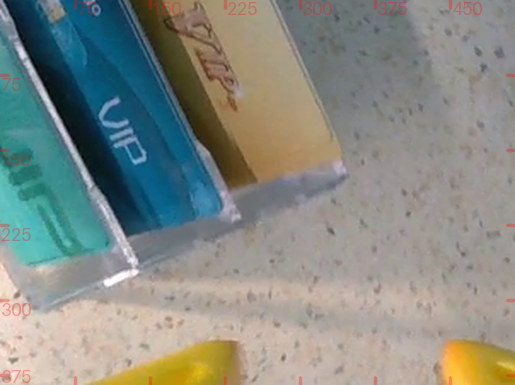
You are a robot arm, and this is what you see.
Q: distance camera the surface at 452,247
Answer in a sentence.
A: It's about 26 centimeters away.
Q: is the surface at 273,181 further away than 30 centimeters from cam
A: no
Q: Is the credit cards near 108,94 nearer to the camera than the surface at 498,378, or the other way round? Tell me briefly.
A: The surface at 498,378, it seems.
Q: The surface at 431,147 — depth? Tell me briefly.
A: Close to 25 centimeters.
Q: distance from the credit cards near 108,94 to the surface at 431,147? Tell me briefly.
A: Somewhere around 12 centimeters.
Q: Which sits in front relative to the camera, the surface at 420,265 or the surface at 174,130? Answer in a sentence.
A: I'd say the surface at 174,130.
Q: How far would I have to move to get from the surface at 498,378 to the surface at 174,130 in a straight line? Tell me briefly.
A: Looks like 13 centimeters.
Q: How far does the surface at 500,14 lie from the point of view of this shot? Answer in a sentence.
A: I'd estimate 25 centimeters.
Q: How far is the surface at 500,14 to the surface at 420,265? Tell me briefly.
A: About 10 centimeters apart.
